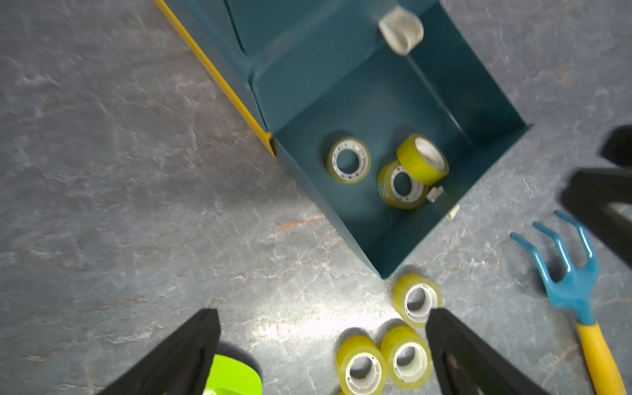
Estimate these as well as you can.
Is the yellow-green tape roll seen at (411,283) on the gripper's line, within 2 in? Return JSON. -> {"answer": false}
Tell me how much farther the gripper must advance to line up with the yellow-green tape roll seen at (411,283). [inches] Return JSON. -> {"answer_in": 4}
